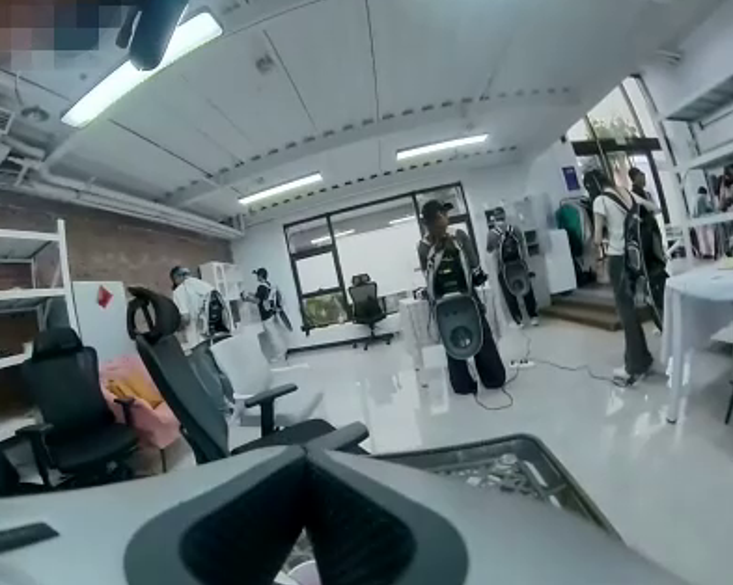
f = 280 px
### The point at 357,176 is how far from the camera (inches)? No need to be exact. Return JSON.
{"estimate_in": 153}

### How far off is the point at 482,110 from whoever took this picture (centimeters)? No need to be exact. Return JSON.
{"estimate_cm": 265}

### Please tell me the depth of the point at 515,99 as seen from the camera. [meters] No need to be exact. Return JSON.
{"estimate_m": 2.61}

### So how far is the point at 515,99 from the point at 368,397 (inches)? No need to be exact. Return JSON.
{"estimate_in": 132}

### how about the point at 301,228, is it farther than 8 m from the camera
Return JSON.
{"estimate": false}

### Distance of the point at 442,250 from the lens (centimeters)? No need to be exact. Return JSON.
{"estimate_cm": 195}

